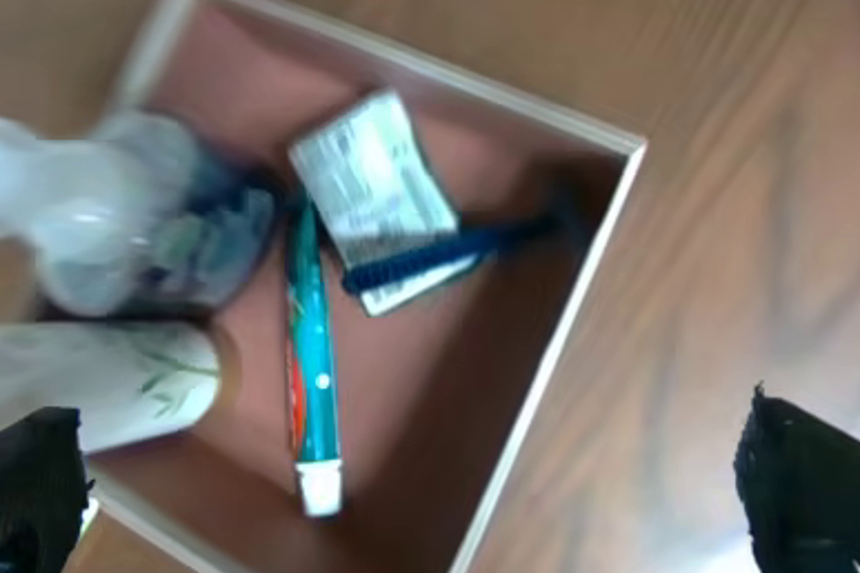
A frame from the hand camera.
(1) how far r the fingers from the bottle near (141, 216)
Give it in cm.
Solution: 17.6 cm
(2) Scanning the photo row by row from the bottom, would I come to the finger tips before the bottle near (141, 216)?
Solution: yes
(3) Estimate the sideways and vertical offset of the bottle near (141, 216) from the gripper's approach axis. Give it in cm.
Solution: 8.7 cm to the left and 4.6 cm down
